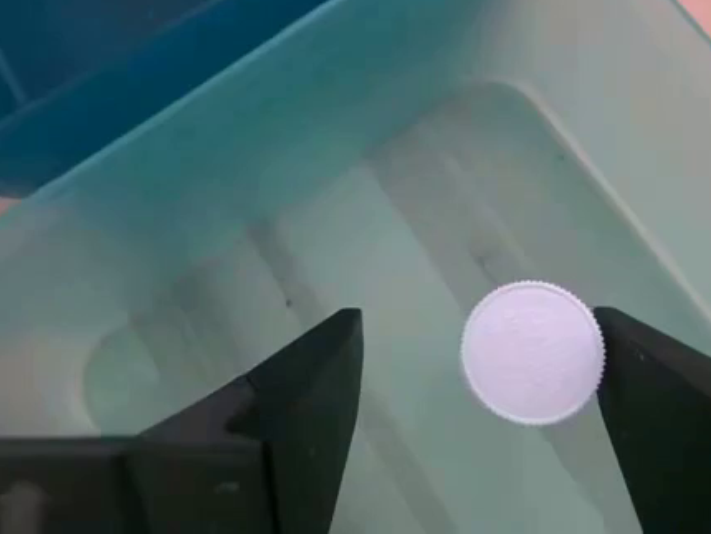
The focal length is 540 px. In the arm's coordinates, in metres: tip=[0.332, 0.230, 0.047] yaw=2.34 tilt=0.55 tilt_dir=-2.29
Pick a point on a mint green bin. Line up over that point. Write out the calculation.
Mint green bin: at (493, 128)
Spot straight below the gripper: (473, 328)
Offset right in the picture ≈ 0.010 m
Offset up in the picture ≈ 0.065 m
Picture right, in the arm's axes = (cos(yaw), sin(yaw)) = (cos(2.34), sin(2.34)) = (-0.696, 0.718)
Picture up, in the arm's axes = (-sin(yaw), cos(yaw)) = (-0.718, -0.696)
Move = offset right × picture right + offset up × picture up = 0.010 × (-0.696, 0.718) + 0.065 × (-0.718, -0.696) = (-0.054, -0.038) m
New position = tip + move = (0.332, 0.230) + (-0.054, -0.038) = (0.278, 0.192) m
Length of the move = √((-0.054)² + (-0.038)²) = 0.066 m
Already lined up (within 0.02 m)? 0.066 ≥ 0.02, so no
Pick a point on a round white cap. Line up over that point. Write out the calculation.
Round white cap: at (534, 349)
Spot straight below the gripper: (473, 328)
Offset right in the picture ≈ 0.011 m
Offset up in the picture ≈ -0.003 m
Picture right, in the arm's axes = (cos(yaw), sin(yaw)) = (cos(2.34), sin(2.34)) = (-0.696, 0.718)
Picture up, in the arm's axes = (-sin(yaw), cos(yaw)) = (-0.718, -0.696)
Move = offset right × picture right + offset up × picture up = 0.011 × (-0.696, 0.718) + (-0.003) × (-0.718, -0.696) = (-0.006, 0.010) m
New position = tip + move = (0.332, 0.230) + (-0.006, 0.010) = (0.326, 0.240) m
Length of the move = √((-0.006)² + 0.010²) = 0.012 m
Already lined up (within 0.02 m)? 0.012 < 0.02, so yes
